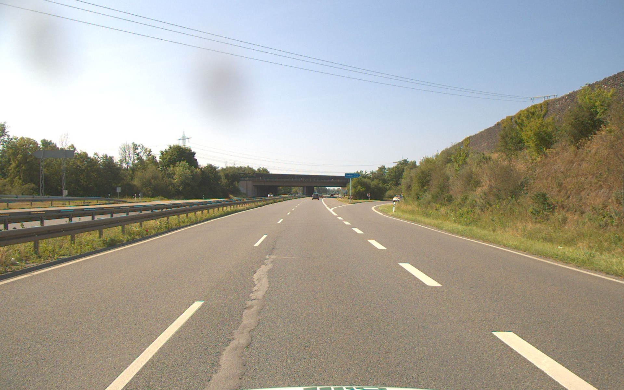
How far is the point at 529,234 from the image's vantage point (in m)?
21.3

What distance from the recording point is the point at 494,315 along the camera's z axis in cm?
691

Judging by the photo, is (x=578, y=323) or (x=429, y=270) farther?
(x=429, y=270)

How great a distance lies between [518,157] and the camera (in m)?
33.3

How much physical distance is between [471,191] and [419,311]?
30923 mm

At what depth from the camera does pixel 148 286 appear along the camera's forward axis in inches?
338

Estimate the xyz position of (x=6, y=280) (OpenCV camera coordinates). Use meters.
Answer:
(-5.28, 1.44, 8.89)

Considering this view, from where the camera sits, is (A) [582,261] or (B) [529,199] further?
(B) [529,199]

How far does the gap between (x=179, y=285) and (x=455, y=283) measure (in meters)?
4.80

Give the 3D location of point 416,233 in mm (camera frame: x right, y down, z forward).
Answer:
(4248, 1693, 22446)

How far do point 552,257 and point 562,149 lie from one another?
14.8 m

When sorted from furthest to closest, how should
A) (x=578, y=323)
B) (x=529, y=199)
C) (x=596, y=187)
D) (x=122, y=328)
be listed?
(x=529, y=199)
(x=596, y=187)
(x=578, y=323)
(x=122, y=328)

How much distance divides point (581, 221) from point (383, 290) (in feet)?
46.3

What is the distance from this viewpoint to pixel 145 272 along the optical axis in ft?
33.0

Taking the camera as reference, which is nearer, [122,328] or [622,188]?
[122,328]

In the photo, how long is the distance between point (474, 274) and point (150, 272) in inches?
252

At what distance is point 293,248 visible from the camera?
48.9 feet

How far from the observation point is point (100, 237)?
16526mm

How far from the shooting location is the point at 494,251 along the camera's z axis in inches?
607

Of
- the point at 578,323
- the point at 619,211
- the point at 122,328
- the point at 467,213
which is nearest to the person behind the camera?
the point at 122,328

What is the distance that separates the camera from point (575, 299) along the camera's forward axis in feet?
26.6

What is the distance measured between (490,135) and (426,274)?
37.0 meters

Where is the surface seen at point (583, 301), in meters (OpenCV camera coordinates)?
(4.14, 1.62, 8.15)
